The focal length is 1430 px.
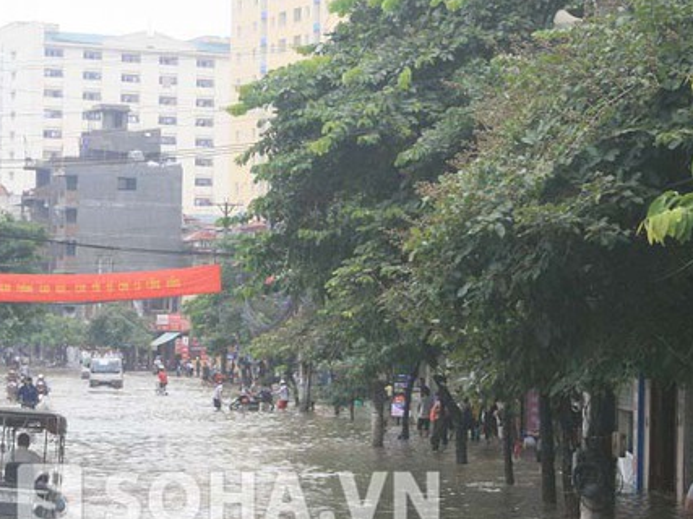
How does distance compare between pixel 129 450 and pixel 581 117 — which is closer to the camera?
pixel 581 117

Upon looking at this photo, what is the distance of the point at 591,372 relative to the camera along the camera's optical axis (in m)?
13.4

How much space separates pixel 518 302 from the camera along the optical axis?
13.7 meters

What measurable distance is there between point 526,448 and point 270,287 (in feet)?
35.1

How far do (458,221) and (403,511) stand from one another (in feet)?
31.6

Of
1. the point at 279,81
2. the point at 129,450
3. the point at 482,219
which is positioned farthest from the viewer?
the point at 129,450

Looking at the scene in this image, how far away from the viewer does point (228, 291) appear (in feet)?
256

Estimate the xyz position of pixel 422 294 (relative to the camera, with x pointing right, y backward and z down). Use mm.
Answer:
(793, -14891, 363)

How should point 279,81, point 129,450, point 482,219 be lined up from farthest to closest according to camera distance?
point 129,450 > point 279,81 > point 482,219

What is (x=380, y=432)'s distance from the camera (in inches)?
1465

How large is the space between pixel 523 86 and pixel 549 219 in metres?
2.70

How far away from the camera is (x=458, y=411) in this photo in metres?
30.3

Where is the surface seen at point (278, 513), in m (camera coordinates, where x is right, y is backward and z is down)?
(-1.02, -21.36, 3.80)

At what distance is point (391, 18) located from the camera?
25.2m

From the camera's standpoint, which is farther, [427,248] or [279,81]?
[279,81]

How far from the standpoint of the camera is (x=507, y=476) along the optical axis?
26642mm

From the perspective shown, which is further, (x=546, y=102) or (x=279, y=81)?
(x=279, y=81)

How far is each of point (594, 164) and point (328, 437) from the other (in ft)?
94.4

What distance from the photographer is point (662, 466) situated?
25.5m

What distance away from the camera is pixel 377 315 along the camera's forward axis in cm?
2358

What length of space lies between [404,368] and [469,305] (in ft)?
58.9

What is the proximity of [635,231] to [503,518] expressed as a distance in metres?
9.62

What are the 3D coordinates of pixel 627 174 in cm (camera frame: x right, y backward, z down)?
(254, -1298, -77)
